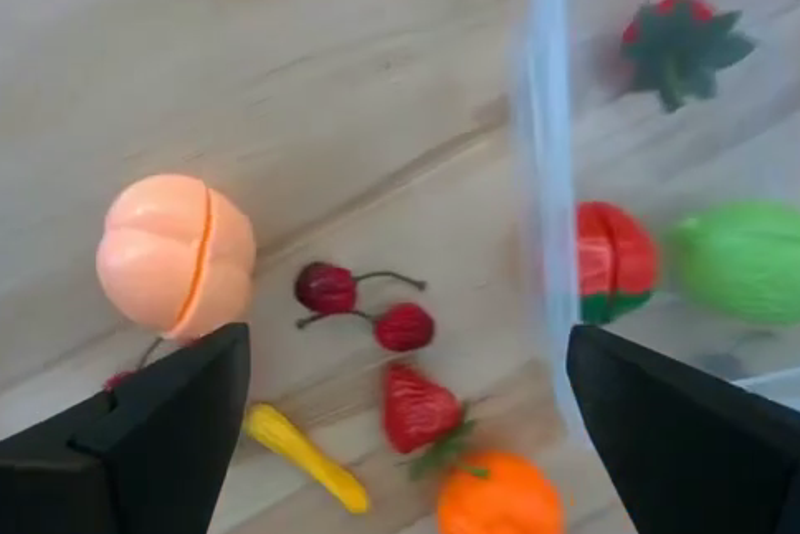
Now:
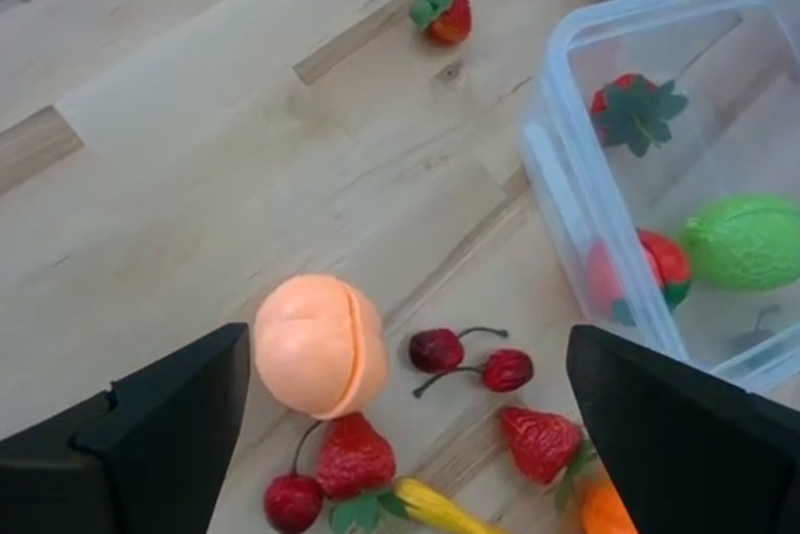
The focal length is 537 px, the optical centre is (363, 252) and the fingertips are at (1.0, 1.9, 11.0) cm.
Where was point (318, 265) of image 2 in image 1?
[217, 158]
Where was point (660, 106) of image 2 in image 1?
[710, 49]
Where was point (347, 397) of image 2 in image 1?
[182, 323]
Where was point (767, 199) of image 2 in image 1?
out of view
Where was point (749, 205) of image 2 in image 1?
[770, 225]
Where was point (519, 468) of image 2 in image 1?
[386, 429]
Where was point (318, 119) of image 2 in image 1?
out of view
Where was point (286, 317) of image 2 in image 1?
[129, 222]
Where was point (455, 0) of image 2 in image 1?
out of view
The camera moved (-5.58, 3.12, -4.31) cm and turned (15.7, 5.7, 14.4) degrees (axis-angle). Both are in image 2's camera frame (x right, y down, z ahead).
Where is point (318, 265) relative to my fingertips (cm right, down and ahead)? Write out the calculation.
Match in image 1: (217, 158)
Lens distortion: small
Without the rotation = (217, 158) rotated by (-15.7, -5.7, -14.4) degrees = (157, 352)
Disparity in x = 157 - 318 = -161 px
Pixels from centre = 157 - 363 = -206 px
Depth = (focal length * move right - pixels from centre * move ahead) / disparity = (537 * (-5.58) - (-206) * (-4.31)) / (-161) = (-2996.46 - 887.86) / (-161) = -3884.32 / (-161) = 24.1 cm
Right of the camera = (x - centre x) * depth / focal length = (318 - 363) * 24.1 / 537 = -2.0 cm
Down from the camera = (y - centre y) * depth / focal length = (265 - 252) * 24.1 / 537 = 0.6 cm
From the fingertips = (right, down, depth) - fingertips = (-2.0, 0.6, 24.1) - (1.0, 1.9, 11.0) = (-3.0, -1.3, 13.1) cm
Would closing now pinch that exact spot? no
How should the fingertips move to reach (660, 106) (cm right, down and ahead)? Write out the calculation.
Match in image 1: (710, 49)
Lens distortion: small
Without the rotation = (710, 49) rotated by (-15.7, -5.7, -14.4) degrees = (581, 147)
Disparity in x = 581 - 660 = -79 px
Pixels from centre = 581 - 363 = 218 px
Depth = (focal length * move right - pixels from centre * move ahead) / disparity = (537 * (-5.58) - 218 * (-4.31)) / (-79) = (-2996.46 - (-939.58)) / (-79) = -2056.88 / (-79) = 26.0 cm
Right of the camera ~ 14.5 cm
Down from the camera ~ -7.2 cm
From the fingertips = (right, down, depth) - fingertips = (14.5, -7.2, 26.0) - (1.0, 1.9, 11.0) = (13.5, -9.1, 15.0) cm
Would closing now pinch that exact spot? no
